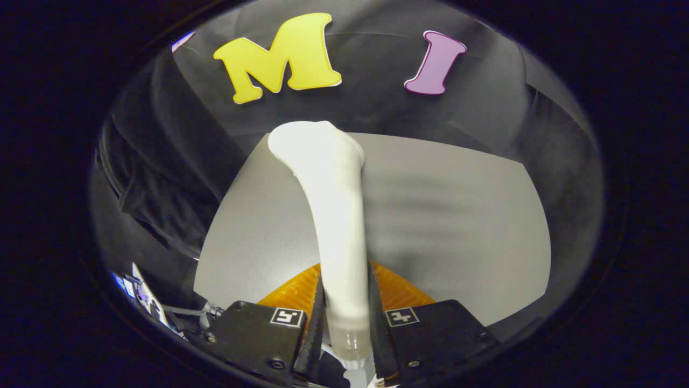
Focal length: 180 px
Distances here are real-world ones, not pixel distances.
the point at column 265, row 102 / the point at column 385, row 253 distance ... 21.5 inches.
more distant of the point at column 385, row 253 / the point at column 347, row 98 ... The point at column 347, row 98.
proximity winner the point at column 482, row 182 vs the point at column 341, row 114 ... The point at column 482, row 182.
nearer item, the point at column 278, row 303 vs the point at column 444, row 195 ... The point at column 278, row 303.
